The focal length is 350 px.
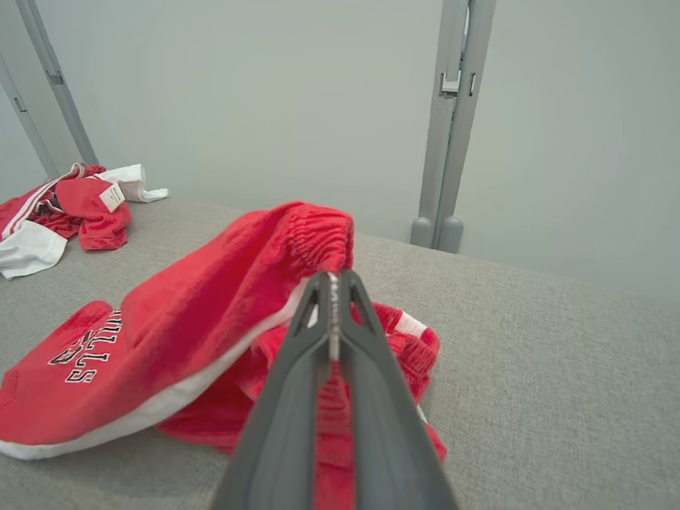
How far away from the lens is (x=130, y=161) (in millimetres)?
895

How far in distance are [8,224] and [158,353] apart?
39.0 cm

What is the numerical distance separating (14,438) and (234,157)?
2.176 ft

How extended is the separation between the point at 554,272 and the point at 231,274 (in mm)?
692

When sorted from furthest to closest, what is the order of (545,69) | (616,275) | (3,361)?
(616,275) → (545,69) → (3,361)

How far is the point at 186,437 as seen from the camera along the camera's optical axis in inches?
7.74

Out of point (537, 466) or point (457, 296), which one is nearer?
point (537, 466)

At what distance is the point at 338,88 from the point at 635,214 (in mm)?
522

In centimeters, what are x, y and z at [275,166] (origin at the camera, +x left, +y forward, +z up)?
(13.6, 73.7, 19.0)

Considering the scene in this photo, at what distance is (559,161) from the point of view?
0.558m

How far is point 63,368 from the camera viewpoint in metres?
0.210

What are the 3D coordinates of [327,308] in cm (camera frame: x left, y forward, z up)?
(0.3, 8.4, -1.3)

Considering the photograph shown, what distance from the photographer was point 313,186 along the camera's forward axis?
28.77 inches

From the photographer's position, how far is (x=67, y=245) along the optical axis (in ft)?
1.287

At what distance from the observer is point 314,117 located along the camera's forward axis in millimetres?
647

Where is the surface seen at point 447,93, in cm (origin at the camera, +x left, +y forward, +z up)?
(-17.0, 55.5, 25.6)

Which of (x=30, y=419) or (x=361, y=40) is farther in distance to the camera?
(x=361, y=40)

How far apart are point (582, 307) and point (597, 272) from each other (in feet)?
1.304

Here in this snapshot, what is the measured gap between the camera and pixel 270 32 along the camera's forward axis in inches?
23.18

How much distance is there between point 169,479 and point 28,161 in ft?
3.266

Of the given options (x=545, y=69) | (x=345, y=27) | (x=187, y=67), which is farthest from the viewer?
(x=187, y=67)

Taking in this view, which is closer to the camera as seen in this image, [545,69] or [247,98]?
[545,69]

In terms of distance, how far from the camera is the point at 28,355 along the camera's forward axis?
9.04 inches
